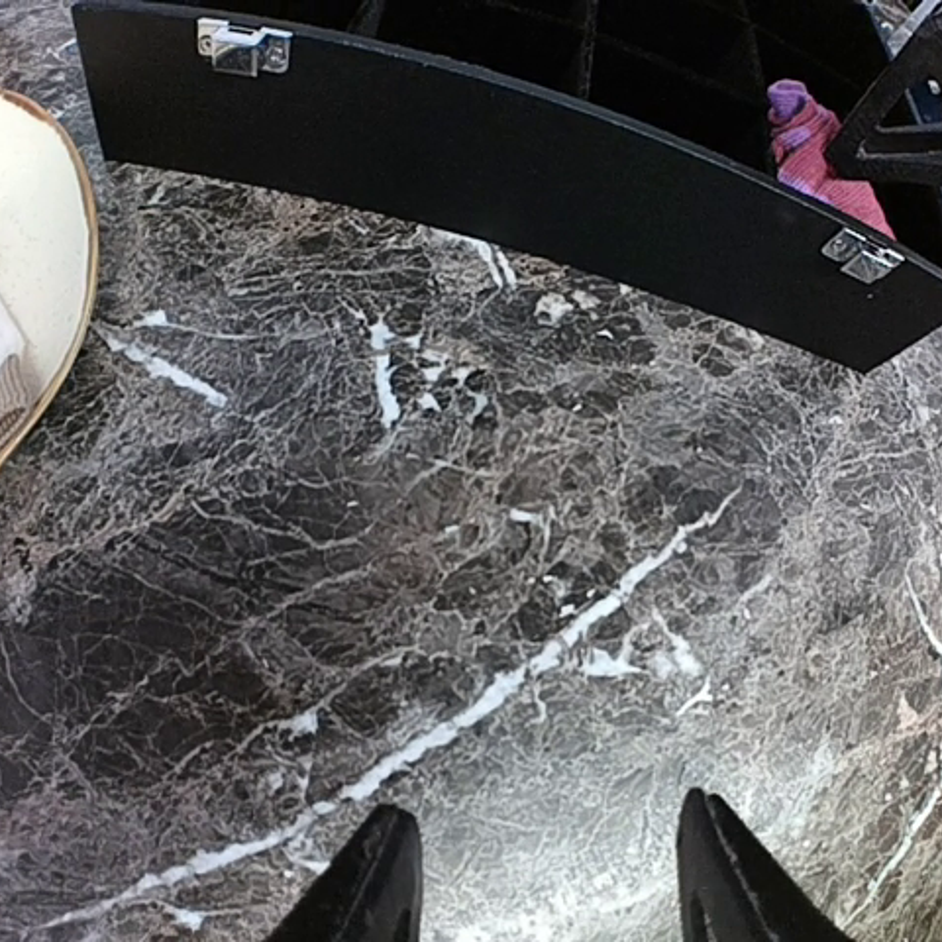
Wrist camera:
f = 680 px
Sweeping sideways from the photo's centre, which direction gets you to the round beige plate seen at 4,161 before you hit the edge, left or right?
left

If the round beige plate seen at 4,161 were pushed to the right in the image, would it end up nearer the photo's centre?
yes

